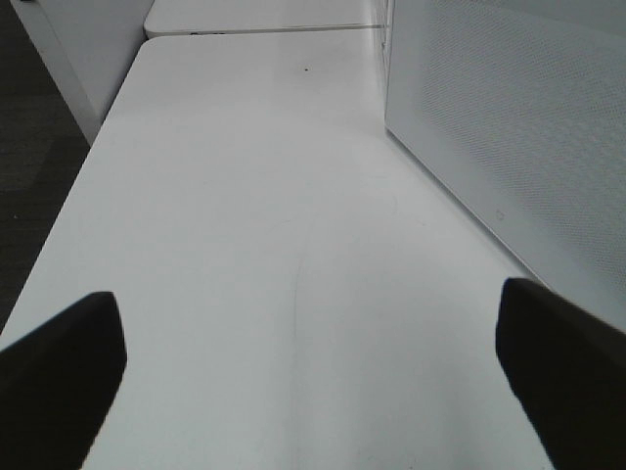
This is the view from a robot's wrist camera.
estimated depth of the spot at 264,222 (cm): 47
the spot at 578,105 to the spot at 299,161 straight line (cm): 29
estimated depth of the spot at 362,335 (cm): 39
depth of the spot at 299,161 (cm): 53
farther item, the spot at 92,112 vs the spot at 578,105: spot at 92,112
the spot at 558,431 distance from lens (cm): 10
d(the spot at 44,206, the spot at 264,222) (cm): 119
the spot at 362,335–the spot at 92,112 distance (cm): 43
